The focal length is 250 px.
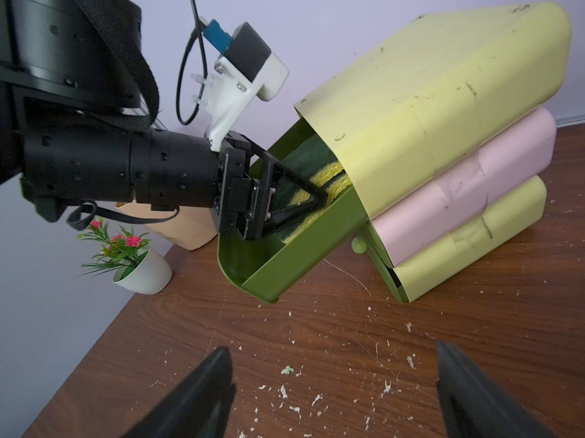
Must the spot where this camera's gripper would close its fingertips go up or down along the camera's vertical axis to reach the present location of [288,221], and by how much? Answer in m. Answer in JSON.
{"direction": "up", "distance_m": 0.048}

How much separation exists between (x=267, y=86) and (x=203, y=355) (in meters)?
0.41

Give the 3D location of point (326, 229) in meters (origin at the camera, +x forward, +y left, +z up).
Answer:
(0.205, -0.030, -0.008)

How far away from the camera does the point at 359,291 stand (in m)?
0.37

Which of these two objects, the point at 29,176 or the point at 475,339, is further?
the point at 475,339

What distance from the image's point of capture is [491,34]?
0.552 ft

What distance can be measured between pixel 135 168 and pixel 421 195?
235 mm

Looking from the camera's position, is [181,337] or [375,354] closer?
[375,354]

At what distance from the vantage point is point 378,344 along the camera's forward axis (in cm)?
30.6

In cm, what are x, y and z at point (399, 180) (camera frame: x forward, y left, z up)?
(19.0, -8.7, 2.9)

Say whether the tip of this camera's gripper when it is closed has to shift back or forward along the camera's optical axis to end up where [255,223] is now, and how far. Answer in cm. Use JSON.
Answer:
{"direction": "forward", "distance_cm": 12.5}

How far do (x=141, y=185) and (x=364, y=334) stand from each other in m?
0.30

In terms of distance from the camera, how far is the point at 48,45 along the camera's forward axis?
15.9 centimetres

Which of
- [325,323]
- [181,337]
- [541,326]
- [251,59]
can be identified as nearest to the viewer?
[251,59]

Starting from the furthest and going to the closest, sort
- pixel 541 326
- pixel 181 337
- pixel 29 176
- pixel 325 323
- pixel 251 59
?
1. pixel 181 337
2. pixel 325 323
3. pixel 541 326
4. pixel 251 59
5. pixel 29 176

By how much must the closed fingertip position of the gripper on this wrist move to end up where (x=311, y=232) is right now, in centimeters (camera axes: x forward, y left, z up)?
(11.0, -0.6, 3.9)

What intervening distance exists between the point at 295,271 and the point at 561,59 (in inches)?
10.07

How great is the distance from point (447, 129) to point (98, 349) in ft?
2.58

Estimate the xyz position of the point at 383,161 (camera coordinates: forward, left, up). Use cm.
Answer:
(17.9, -6.9, 4.1)

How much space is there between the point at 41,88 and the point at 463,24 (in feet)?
1.04

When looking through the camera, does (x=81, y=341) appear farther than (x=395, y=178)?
Yes

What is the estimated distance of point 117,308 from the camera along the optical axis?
0.76 meters

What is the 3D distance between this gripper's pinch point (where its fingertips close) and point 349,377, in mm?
250

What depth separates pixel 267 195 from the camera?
0.22m

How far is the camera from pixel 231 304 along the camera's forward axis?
1.620 feet

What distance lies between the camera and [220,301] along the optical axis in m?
0.52

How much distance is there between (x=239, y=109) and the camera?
21.9cm
